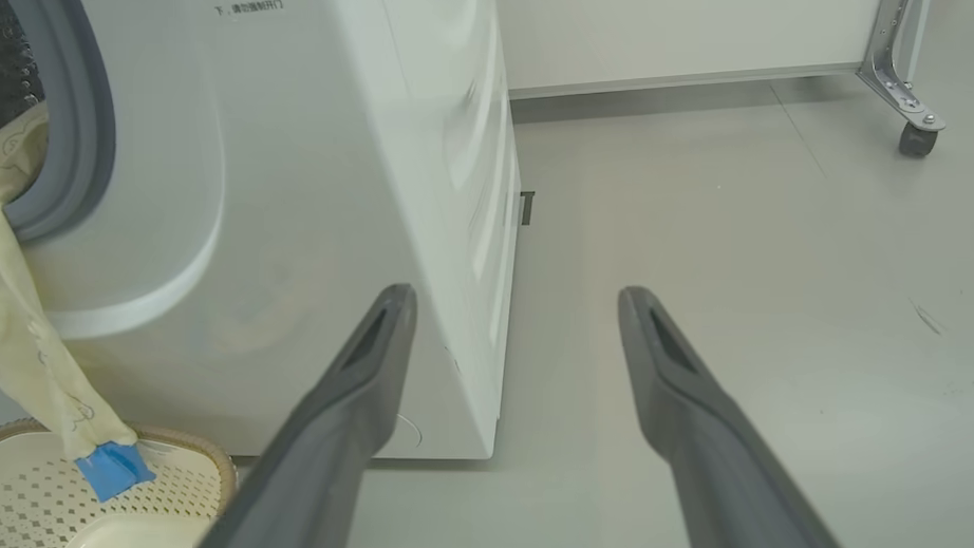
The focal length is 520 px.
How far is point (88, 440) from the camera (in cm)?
33.9
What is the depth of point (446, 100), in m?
0.323
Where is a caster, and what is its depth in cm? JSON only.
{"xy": [916, 138], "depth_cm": 65.9}
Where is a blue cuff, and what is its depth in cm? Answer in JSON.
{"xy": [113, 468], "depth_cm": 34.5}
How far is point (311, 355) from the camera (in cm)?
33.3
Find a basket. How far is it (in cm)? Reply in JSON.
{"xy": [19, 531], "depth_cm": 39.4}
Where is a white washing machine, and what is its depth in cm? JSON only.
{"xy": [240, 17], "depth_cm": 18.5}
